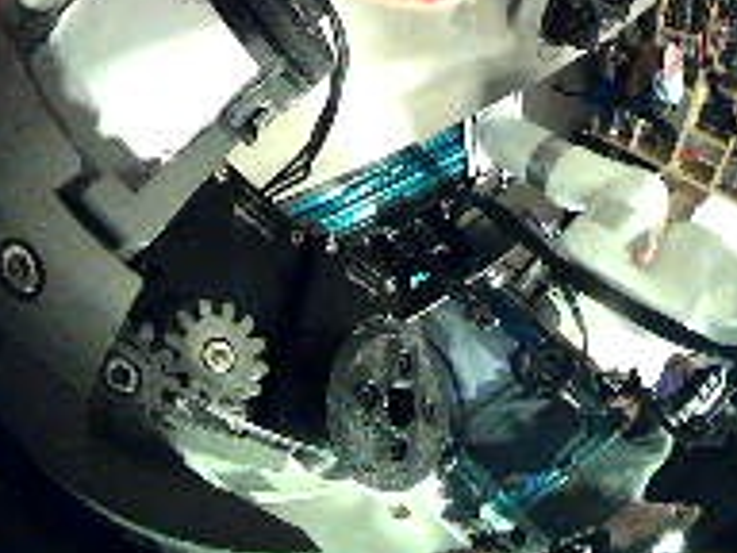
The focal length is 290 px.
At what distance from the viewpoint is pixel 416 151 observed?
1.396ft

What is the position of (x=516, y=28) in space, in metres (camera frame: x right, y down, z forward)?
(0.176, -0.269, 0.222)

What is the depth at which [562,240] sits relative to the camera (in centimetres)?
31.6

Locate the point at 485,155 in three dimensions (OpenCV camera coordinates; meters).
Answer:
(0.207, -0.197, 0.462)

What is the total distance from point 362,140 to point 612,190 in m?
0.309

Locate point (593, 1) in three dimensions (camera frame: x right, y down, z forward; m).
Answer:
(0.211, -0.218, 0.128)

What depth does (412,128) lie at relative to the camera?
0.286m

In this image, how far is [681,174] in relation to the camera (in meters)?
1.400

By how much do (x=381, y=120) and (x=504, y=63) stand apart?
17.8cm

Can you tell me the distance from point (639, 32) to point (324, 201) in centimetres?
243.8

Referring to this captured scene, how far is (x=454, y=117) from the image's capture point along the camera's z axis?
0.967ft

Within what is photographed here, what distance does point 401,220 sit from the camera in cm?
51.6

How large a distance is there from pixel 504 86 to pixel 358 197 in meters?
0.272

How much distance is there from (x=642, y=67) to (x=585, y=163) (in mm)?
1468

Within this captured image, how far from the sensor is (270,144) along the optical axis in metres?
0.245

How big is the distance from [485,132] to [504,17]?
21.8cm

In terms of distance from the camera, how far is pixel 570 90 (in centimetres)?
139.1

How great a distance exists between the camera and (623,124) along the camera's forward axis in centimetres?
158.1
